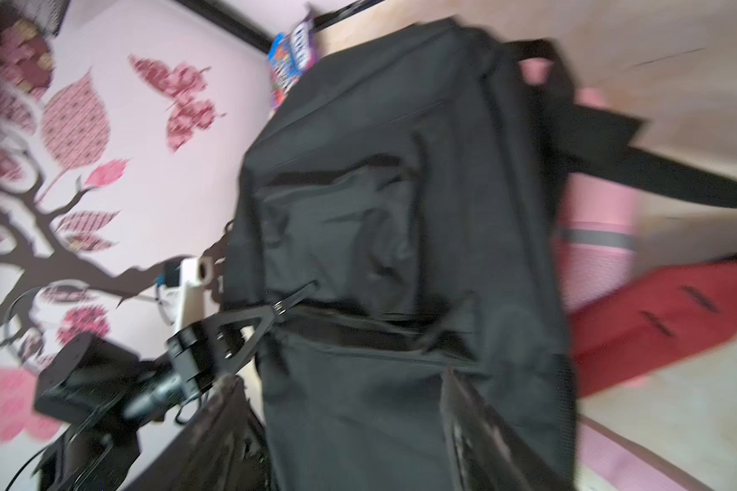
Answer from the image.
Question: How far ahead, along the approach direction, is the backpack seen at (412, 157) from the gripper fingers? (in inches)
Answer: 6.3 in

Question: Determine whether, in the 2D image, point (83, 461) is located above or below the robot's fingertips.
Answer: below

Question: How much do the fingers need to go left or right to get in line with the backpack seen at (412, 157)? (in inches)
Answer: right 1.9 in

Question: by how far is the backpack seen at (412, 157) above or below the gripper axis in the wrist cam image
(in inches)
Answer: up 1.3 in

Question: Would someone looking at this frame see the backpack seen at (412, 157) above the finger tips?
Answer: yes

